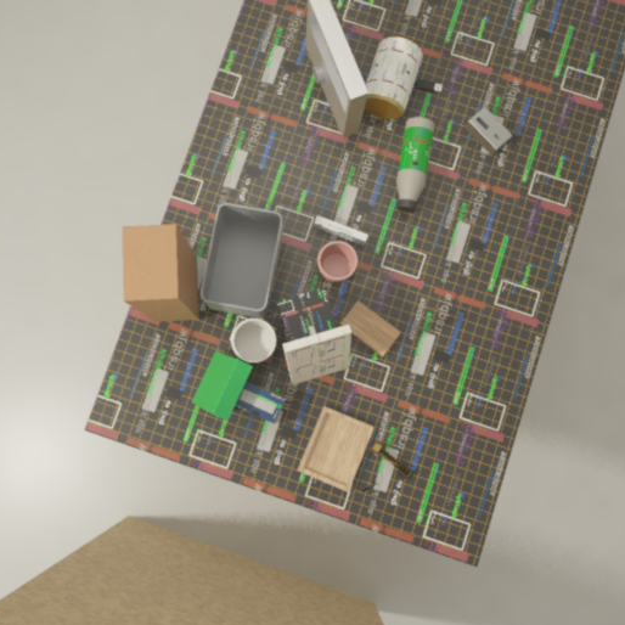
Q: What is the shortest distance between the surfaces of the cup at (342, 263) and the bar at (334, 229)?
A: 21 millimeters
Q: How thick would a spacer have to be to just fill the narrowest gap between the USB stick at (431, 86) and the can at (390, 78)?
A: 13 millimeters
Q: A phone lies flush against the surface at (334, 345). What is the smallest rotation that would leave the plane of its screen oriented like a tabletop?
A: 77 deg
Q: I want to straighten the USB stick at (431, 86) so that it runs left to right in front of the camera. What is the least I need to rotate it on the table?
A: 10 deg
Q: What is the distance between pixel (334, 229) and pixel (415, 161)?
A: 167 millimeters
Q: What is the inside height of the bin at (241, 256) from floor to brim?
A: 73 millimeters
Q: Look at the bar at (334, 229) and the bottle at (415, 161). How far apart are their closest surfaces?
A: 65 millimeters
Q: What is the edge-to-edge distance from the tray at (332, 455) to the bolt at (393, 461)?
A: 8 millimeters
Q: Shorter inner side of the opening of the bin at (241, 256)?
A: 97 millimeters
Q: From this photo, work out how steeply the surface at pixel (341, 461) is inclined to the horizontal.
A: 0 deg
